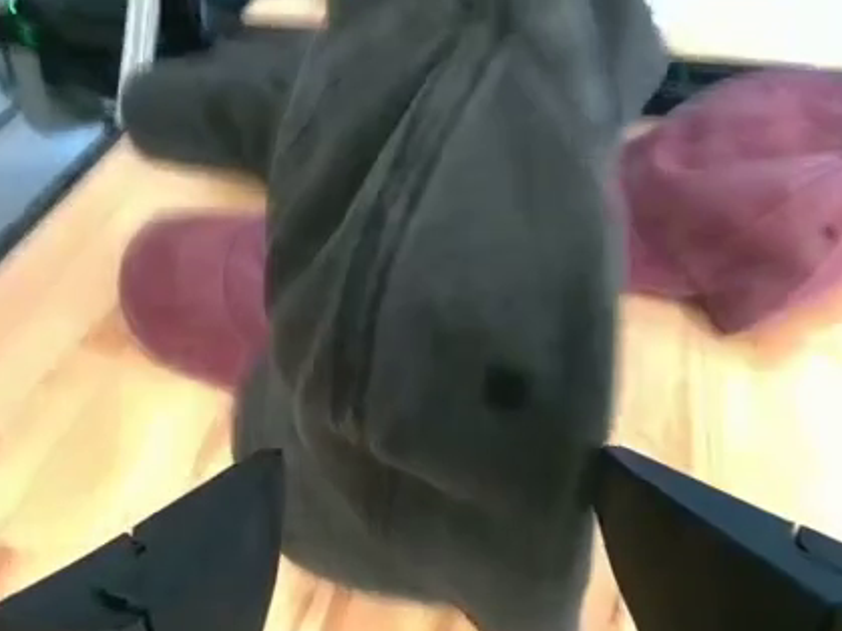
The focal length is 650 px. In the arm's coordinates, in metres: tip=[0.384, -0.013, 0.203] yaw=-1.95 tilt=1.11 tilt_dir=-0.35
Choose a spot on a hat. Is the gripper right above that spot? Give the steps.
Hat: at (439, 340)
Where the gripper would land: (449, 548)
Error right in the image ≈ -0.001 m
Error up in the image ≈ 0.022 m
Image right, in the arm's axes = (cos(yaw), sin(yaw)) = (cos(-1.95), sin(-1.95)) = (-0.370, -0.929)
Image up, in the arm's axes = (-sin(yaw), cos(yaw)) = (0.929, -0.370)
Move = error right × image right + error up × image up = -0.001 × (-0.370, -0.929) + 0.022 × (0.929, -0.370) = (0.021, -0.007) m
New position = tip + move = (0.384, -0.013) + (0.021, -0.007) = (0.405, -0.020) m
Distance to move = √(0.021² + (-0.007)²) = 0.022 m
Lined up (within 0.02 m)? 0.022 ≥ 0.02, so no
